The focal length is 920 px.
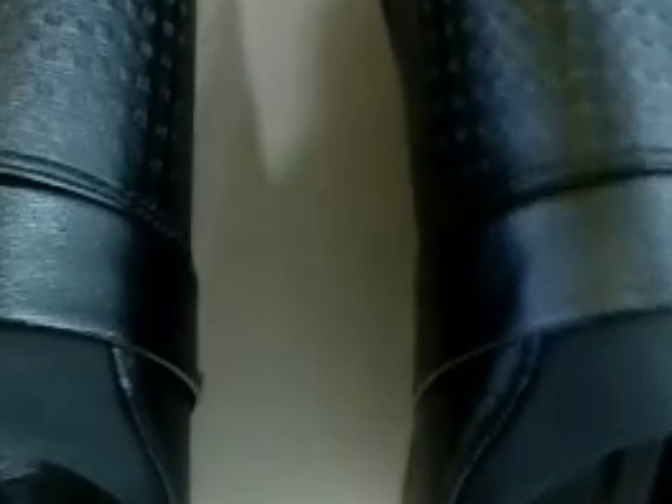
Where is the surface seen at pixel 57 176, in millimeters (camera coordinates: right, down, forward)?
(-42, -12, 137)

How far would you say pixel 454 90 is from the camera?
0.161 m

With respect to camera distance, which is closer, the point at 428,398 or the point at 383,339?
the point at 428,398

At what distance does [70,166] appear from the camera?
0.455 ft

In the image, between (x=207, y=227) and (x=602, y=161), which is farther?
(x=207, y=227)

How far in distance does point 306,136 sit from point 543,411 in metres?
0.094

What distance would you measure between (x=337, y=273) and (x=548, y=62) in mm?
88

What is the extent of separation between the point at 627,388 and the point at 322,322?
103 millimetres

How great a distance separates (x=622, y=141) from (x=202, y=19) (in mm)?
96

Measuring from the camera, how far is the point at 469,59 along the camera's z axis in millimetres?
158

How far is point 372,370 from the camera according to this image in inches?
9.18

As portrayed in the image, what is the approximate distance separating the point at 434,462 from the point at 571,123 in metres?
0.062

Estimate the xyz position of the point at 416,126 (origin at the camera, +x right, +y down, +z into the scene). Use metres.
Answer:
(0.016, -0.024, 0.176)

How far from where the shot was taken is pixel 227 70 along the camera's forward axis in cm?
20.2

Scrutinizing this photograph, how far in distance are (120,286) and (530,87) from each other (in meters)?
0.075

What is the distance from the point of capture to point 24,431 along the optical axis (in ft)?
0.404

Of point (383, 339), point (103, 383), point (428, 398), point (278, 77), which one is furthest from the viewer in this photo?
point (383, 339)

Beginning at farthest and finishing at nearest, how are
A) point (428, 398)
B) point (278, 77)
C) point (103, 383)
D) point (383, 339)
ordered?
point (383, 339) > point (278, 77) > point (428, 398) > point (103, 383)

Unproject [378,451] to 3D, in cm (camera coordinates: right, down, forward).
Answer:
(1.2, 5.3, 24.2)

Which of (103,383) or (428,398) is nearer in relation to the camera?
(103,383)

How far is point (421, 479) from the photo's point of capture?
0.168 metres

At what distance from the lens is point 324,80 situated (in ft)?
0.674

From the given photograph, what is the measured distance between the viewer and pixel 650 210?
14.3cm
